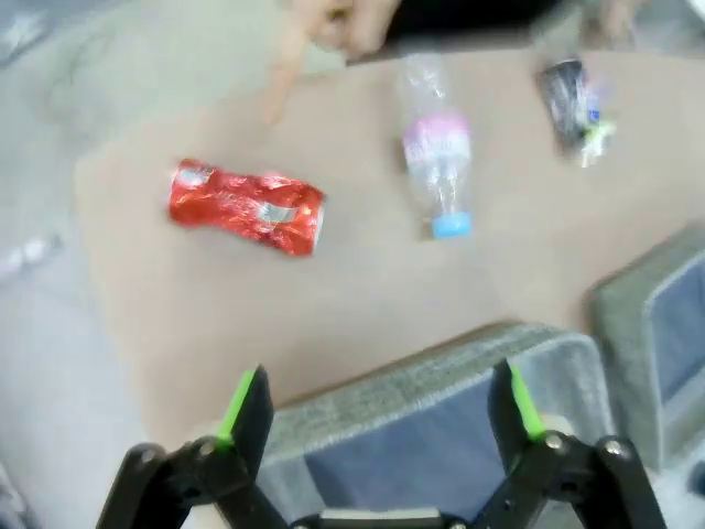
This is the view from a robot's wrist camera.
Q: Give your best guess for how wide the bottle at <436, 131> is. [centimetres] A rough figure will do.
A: Around 5 centimetres.
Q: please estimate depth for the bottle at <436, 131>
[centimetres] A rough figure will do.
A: Around 30 centimetres.
